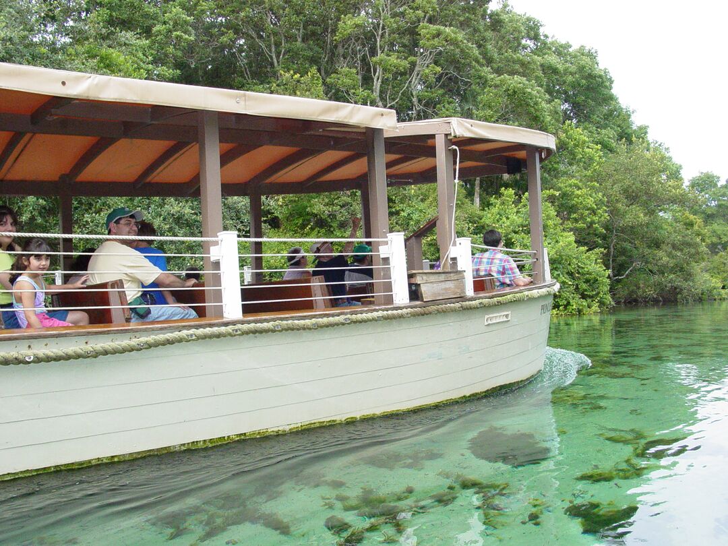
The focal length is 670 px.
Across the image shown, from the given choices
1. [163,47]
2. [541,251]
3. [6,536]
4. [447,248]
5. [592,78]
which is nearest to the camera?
[6,536]

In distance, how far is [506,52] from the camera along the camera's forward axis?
29.8 metres

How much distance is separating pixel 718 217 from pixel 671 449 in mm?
59144

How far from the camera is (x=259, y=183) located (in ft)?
30.3

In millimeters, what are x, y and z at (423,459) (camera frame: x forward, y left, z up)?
(5172, -458, -1431)

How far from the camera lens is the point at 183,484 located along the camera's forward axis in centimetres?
459

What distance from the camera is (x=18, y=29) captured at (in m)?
16.8

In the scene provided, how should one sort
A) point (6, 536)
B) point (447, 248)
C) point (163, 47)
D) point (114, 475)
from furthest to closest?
1. point (163, 47)
2. point (447, 248)
3. point (114, 475)
4. point (6, 536)

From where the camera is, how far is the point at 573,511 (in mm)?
4137

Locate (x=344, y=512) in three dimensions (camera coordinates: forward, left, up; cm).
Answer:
(416, 12, -148)

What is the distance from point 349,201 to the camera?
67.1 ft

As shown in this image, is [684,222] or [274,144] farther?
[684,222]

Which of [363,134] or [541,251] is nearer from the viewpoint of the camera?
[363,134]

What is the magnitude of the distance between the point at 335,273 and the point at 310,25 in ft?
77.4

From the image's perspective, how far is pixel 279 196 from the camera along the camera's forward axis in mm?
21016

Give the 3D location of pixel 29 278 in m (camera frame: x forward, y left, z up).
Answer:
(4.74, 2.36, -0.04)

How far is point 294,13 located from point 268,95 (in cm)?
2460

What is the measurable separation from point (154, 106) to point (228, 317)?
6.20 feet

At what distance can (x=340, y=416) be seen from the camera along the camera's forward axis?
5.75 meters

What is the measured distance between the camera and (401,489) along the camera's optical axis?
453 cm

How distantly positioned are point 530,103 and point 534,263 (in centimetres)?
1732

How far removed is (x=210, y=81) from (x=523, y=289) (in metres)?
26.4

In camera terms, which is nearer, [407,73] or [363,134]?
[363,134]
